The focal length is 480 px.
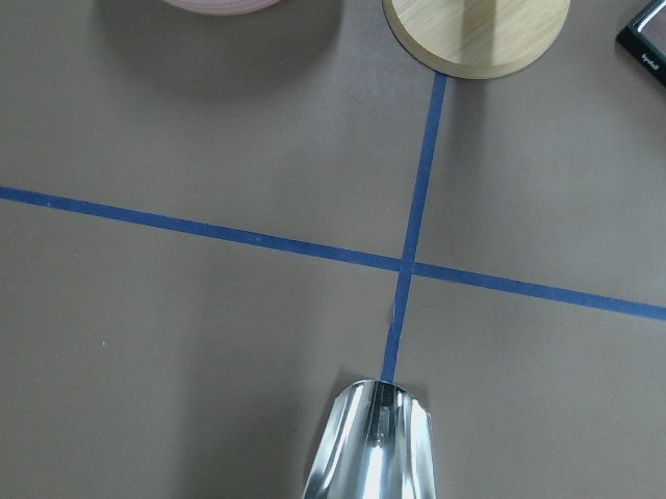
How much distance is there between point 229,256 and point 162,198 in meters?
0.07

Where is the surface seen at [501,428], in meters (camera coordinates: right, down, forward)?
(0.126, 0.137, 0.365)

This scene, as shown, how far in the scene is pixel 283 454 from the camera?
0.36 metres

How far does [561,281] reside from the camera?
37.4 cm

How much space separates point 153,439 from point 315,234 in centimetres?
20.0

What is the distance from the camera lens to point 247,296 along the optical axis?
1.235 ft

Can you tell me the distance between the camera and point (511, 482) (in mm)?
361

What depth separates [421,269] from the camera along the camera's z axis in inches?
14.80

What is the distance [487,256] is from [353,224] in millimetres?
108

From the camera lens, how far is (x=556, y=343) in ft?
1.21

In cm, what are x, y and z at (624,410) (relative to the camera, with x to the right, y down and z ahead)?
(22.1, 12.3, 36.5)

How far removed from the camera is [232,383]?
0.37 meters

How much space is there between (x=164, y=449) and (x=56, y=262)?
6.67 inches

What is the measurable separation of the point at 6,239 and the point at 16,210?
0.080ft

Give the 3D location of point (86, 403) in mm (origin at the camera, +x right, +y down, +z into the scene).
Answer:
(-191, 120, 371)

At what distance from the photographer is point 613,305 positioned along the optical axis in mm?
371

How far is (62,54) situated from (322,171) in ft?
0.77

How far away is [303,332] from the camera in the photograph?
0.37 meters
